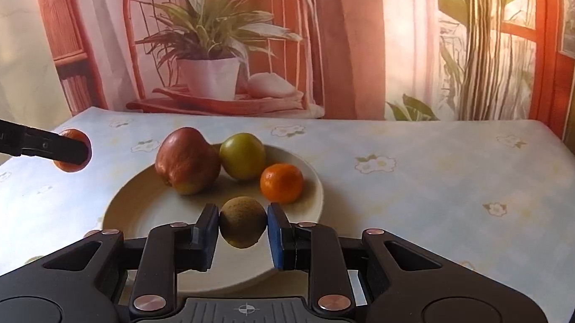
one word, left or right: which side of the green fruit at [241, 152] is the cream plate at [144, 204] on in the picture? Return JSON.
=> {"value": "left"}
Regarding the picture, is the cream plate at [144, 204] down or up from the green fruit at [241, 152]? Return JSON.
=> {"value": "down"}
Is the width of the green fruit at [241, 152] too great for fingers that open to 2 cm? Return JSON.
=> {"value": true}
